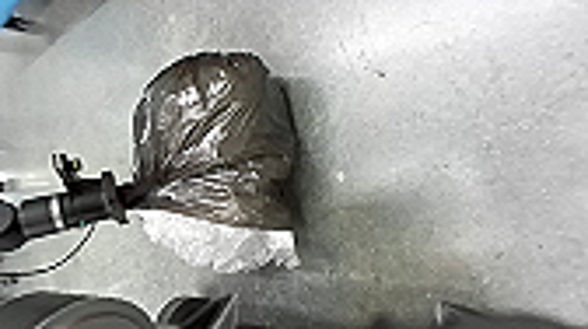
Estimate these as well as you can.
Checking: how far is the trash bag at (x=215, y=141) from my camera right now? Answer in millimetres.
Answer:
437 millimetres, roughly.
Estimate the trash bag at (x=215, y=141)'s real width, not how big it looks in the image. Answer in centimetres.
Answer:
Roughly 23.8 centimetres.
